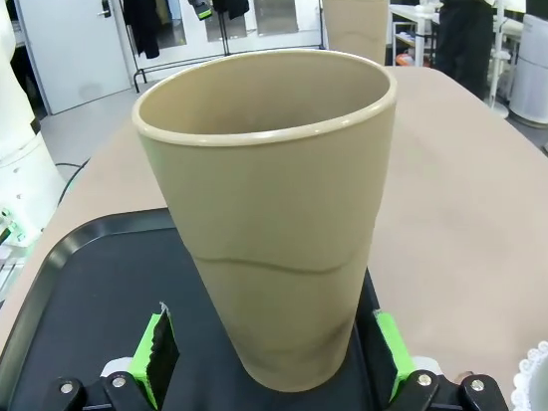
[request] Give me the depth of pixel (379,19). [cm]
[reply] 38.0 centimeters.
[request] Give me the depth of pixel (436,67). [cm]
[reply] 192.7 centimeters.
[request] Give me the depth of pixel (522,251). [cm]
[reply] 24.4 centimeters.
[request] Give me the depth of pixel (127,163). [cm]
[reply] 42.4 centimeters.
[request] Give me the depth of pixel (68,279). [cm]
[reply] 26.4 centimeters.
